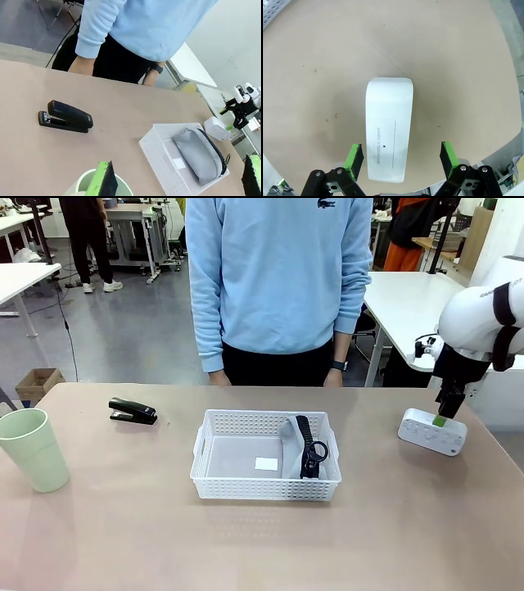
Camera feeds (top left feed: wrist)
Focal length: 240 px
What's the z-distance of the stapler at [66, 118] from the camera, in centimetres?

47.8

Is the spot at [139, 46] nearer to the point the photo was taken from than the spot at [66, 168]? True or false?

False

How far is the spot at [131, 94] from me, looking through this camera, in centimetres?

78.1

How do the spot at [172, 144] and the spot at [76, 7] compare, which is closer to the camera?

spot at [172, 144]

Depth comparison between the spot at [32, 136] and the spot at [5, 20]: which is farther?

spot at [5, 20]

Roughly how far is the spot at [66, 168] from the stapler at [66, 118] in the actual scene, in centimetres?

10.2

